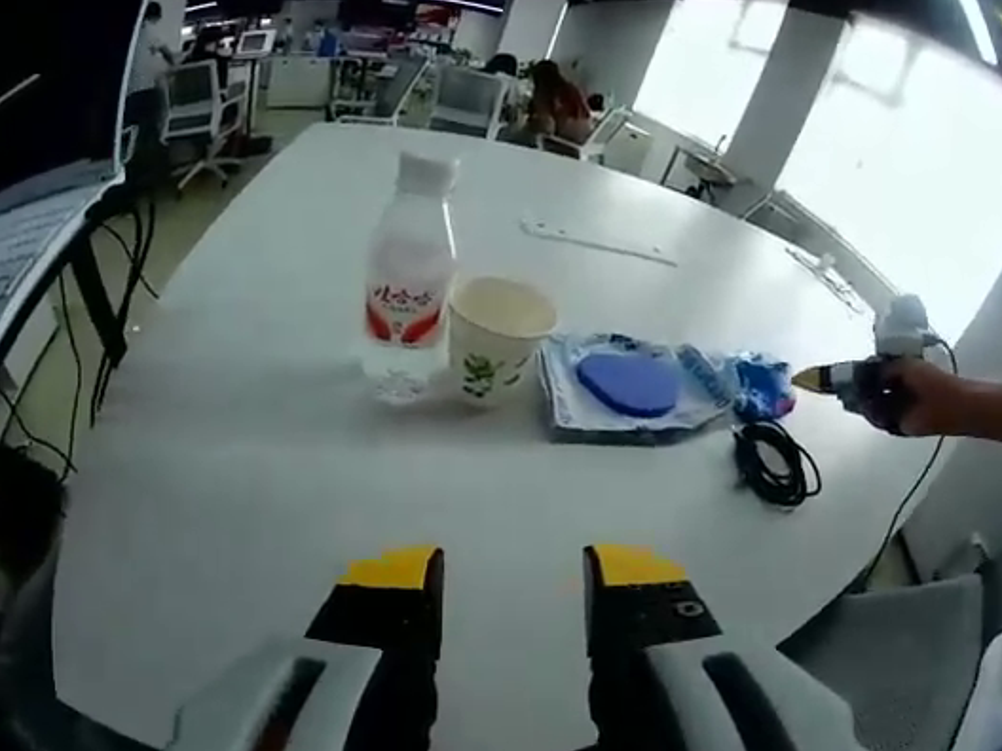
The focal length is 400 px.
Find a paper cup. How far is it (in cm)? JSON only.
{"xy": [500, 340], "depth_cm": 24.9}
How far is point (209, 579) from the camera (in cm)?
15.4
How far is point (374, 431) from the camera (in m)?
0.261
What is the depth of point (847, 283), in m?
1.444
